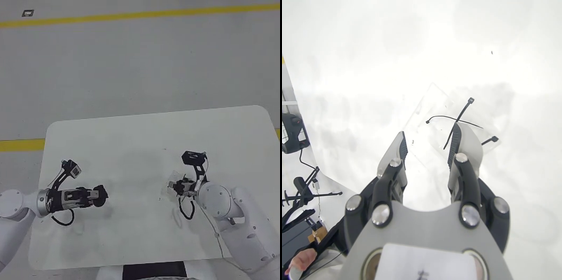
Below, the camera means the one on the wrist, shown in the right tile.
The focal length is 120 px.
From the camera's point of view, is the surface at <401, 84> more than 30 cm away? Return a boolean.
False

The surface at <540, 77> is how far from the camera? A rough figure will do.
~11 cm

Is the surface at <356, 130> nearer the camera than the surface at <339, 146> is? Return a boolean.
True

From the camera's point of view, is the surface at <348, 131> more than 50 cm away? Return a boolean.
False

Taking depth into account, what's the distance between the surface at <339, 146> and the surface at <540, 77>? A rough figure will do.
~45 cm

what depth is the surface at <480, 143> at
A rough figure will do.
~9 cm

